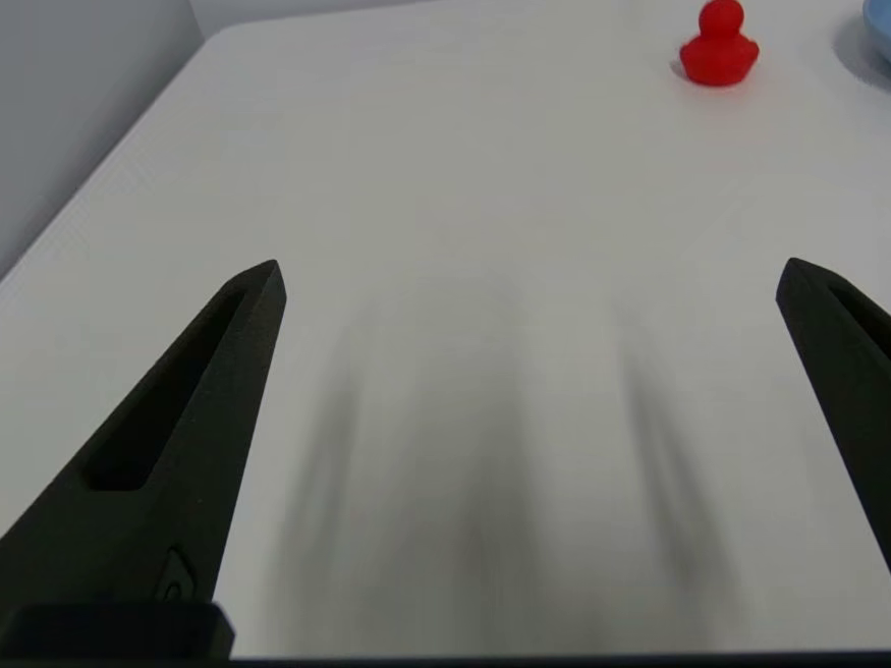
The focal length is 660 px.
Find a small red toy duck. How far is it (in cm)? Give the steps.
Position in the image: (718, 55)
Endpoints: (700, 32), (753, 61)
Span in the image = √((753 - 700)² + (61 - 32)²) = 60 px
Real span ≈ 3.6 cm
Depth = focal length × real span / span in the image = 660 × 3.6 / 60 = 39.6 cm
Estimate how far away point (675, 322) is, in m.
0.253
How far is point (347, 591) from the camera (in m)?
0.188
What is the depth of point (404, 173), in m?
0.360
